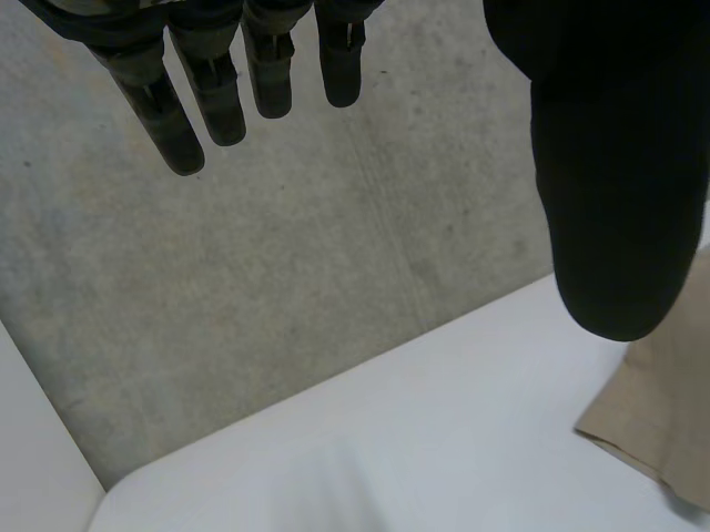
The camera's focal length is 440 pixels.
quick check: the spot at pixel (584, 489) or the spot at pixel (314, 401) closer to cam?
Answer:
spot at pixel (584, 489)
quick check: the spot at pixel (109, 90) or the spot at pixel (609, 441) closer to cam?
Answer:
spot at pixel (609, 441)
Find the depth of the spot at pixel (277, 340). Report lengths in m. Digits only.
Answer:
0.702
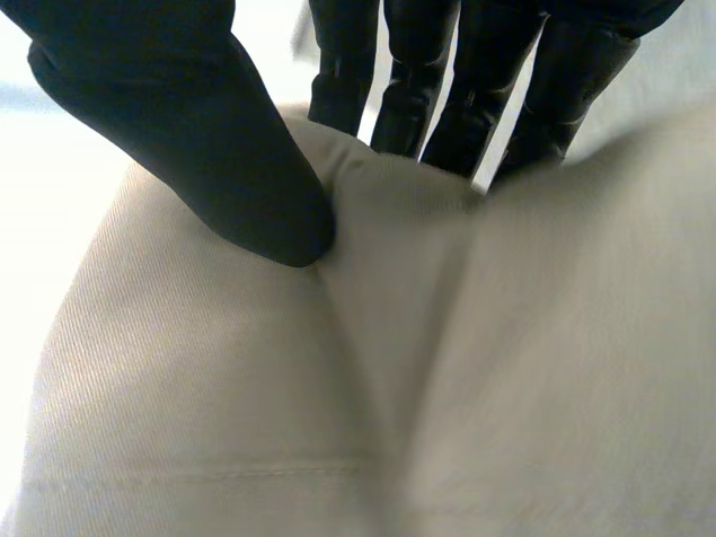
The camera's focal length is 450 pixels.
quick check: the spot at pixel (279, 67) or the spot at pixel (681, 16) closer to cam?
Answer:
spot at pixel (681, 16)
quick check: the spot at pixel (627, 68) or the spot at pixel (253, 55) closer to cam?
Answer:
spot at pixel (627, 68)
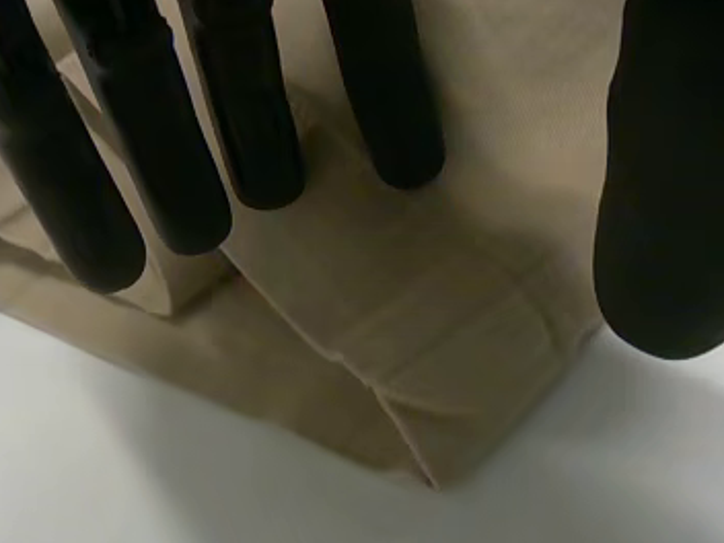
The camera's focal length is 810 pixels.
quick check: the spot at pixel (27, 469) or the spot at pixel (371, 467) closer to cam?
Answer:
spot at pixel (371, 467)
